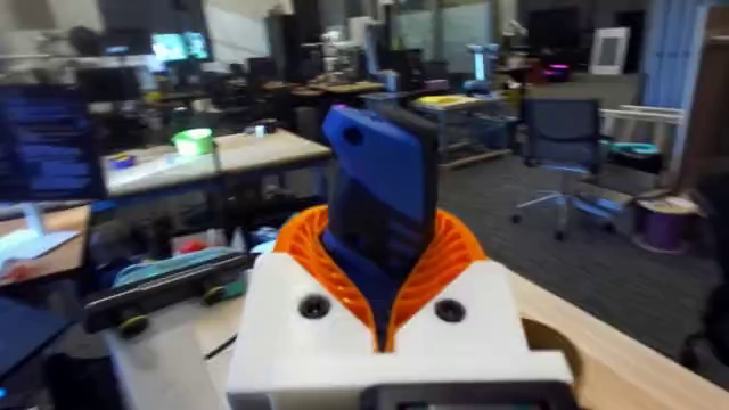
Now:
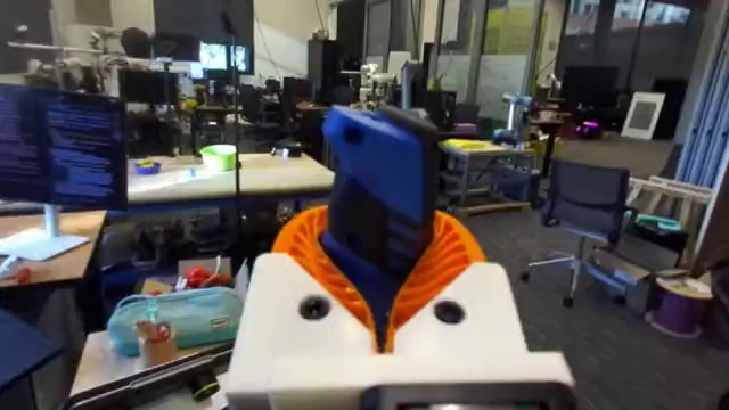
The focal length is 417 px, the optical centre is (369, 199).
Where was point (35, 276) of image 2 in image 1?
[32, 272]
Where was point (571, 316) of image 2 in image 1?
[564, 249]
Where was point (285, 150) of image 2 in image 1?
[259, 128]
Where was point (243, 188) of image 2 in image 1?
[224, 168]
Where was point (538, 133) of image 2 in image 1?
[509, 82]
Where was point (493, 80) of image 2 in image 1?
[457, 33]
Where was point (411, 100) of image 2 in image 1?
[379, 63]
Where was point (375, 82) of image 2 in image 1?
[339, 50]
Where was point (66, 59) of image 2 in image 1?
[16, 67]
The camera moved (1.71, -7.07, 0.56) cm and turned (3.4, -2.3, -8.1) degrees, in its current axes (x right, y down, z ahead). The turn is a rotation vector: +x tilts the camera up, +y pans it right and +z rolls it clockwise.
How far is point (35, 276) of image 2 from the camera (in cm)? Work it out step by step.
Match in image 1: (32, 272)
Lens distortion: small
Without the rotation = (32, 272) rotated by (-3.4, 2.3, 8.1) degrees = (48, 249)
Disparity in y = 249 - 276 = -27 px
Pixels from centre = 249 - 199 = 50 px
Depth = (focal length * move down - pixels from centre * move ahead) / disparity = (417 * (-7.07) - 50 * 0.56) / (-27) = (-2948.19 - 28) / (-27) = -2976.19 / (-27) = 110.2 cm
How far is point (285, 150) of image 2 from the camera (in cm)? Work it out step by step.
Match in image 1: (259, 128)
Lens distortion: small
Without the rotation = (259, 128) rotated by (-3.4, 2.3, 8.1) degrees = (287, 140)
Disparity in y = 140 - 150 = -10 px
Pixels from centre = 140 - 199 = -59 px
Depth = (focal length * move down - pixels from centre * move ahead) / disparity = (417 * (-7.07) - (-59) * 0.56) / (-10) = (-2948.19 - (-33.04)) / (-10) = -2915.15 / (-10) = 291.5 cm
